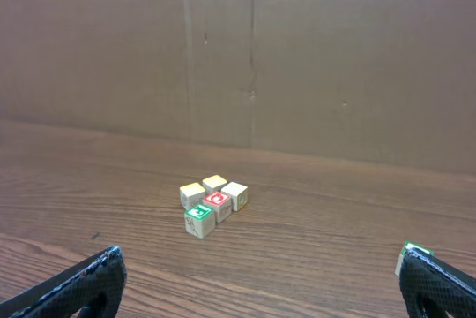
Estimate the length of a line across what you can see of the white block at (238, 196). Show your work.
True size ~ 4.1 cm
Edge pixels: (230, 182), (244, 205)
Size in the image = sqrt((244 - 230)**2 + (205 - 182)**2) = 27 px
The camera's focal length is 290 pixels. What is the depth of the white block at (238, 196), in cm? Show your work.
Distance from the camera = focal length * true size / size in the image = 290 * 4.1 / 27 = 44.0 cm
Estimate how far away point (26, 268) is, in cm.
32.7
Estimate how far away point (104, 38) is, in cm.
65.0
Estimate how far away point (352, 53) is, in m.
0.534
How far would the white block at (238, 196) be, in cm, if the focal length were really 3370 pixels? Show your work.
Distance from the camera = focal length * true size / size in the image = 3370 * 4.1 / 27 = 511.7 cm
